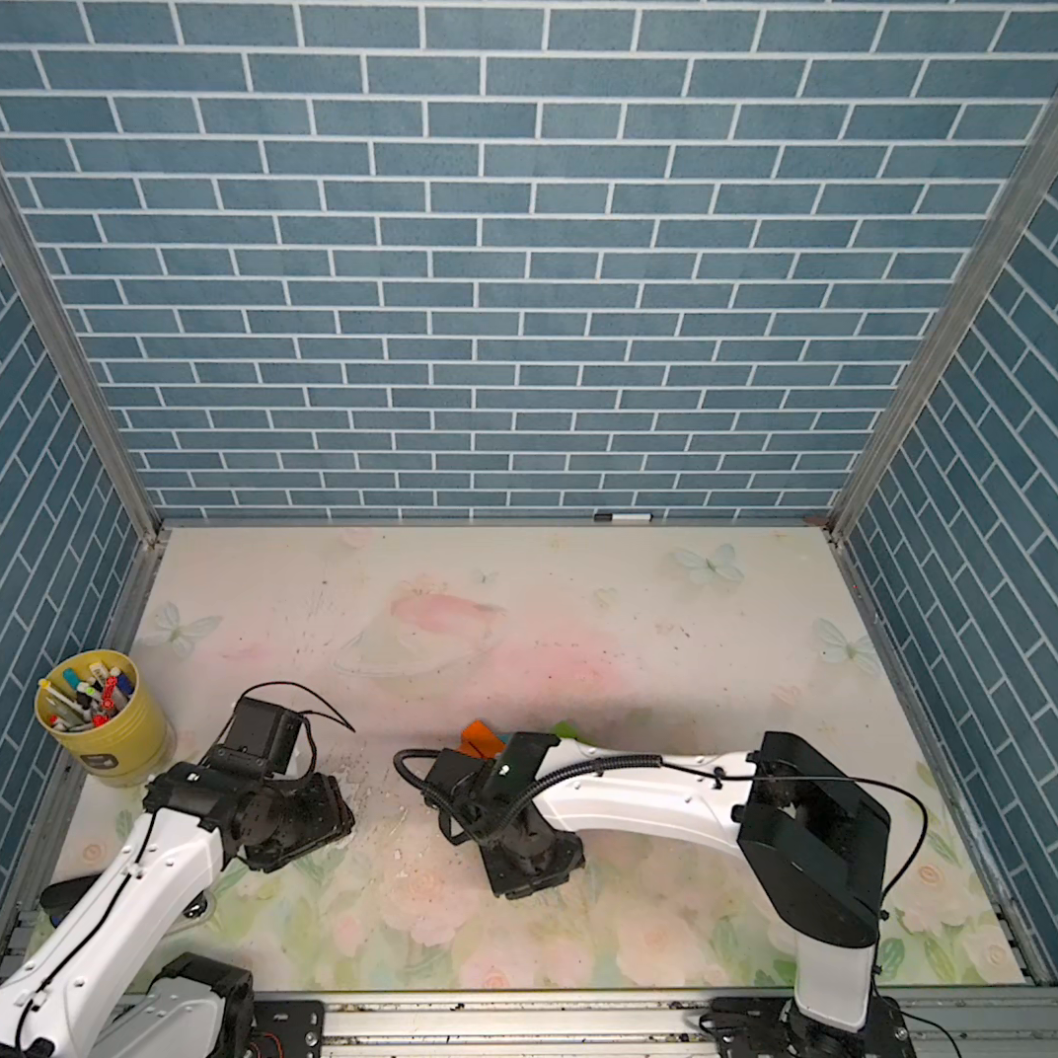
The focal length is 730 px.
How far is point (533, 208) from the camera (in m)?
0.875
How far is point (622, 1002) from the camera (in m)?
0.788
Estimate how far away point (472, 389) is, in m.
1.075
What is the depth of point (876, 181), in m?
0.854
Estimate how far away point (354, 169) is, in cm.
84.2
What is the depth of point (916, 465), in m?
1.083
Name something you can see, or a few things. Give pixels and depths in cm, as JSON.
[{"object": "yellow pen cup", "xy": [97, 706], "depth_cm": 90.0}]
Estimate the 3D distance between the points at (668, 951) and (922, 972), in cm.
27.7
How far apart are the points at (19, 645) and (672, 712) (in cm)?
86.2
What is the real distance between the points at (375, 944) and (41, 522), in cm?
68.9
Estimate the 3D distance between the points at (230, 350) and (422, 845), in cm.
71.7
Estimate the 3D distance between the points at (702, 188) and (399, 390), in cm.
47.1
